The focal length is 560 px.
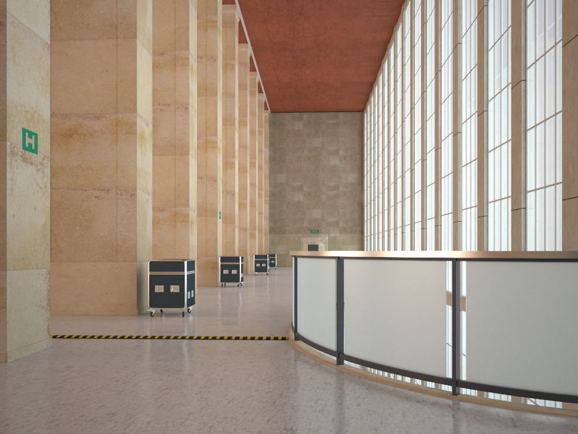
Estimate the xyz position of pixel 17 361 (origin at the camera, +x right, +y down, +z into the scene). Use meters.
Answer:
(-4.34, 2.31, 8.74)

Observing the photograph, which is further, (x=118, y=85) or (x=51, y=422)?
(x=118, y=85)

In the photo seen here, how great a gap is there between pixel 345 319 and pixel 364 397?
1.84 meters

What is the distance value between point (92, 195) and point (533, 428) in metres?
13.1

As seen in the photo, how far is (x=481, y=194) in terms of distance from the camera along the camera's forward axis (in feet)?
62.4

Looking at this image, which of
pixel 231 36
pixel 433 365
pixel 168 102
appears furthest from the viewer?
pixel 231 36

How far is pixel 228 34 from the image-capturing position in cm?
3599

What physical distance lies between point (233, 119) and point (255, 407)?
101 ft

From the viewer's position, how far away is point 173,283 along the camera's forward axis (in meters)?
14.8

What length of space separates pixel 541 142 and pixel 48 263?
39.5 ft

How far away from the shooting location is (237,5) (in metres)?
36.0

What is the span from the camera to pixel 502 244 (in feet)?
56.5

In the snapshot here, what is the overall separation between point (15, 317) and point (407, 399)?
6401 mm

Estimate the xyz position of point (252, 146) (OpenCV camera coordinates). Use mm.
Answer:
(-3146, -6097, 48832)

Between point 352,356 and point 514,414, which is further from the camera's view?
point 352,356

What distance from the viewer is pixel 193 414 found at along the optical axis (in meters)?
5.92

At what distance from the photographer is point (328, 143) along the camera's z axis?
207ft

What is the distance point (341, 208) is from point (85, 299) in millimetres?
48697

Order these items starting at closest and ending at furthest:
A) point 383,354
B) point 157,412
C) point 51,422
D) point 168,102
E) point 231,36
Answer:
1. point 51,422
2. point 157,412
3. point 383,354
4. point 168,102
5. point 231,36

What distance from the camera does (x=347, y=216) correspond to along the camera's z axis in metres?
62.5

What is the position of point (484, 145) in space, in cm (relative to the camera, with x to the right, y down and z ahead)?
(651, -236, 1880)

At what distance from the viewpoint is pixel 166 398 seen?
6560 millimetres

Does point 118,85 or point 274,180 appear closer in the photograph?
point 118,85
